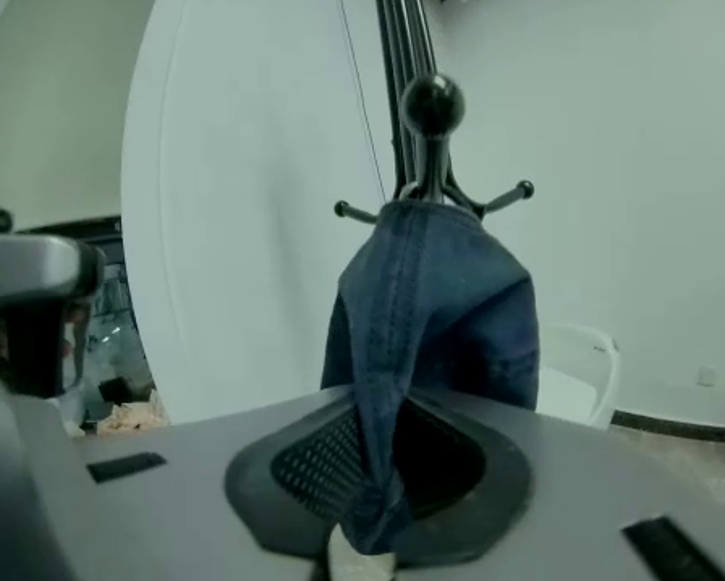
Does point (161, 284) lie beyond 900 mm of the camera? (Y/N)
N
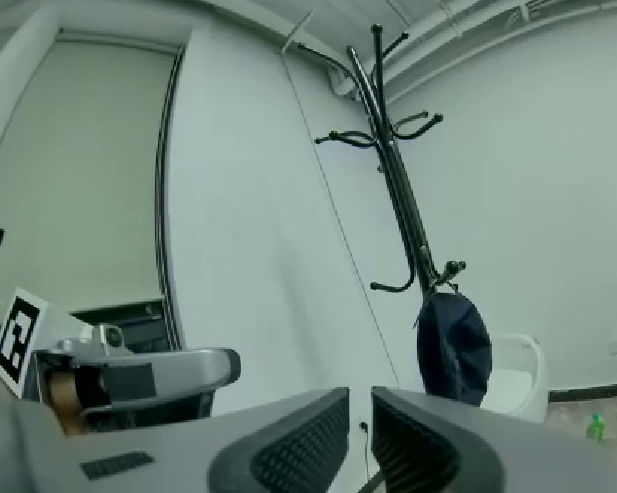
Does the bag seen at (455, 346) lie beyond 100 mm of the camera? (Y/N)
Y
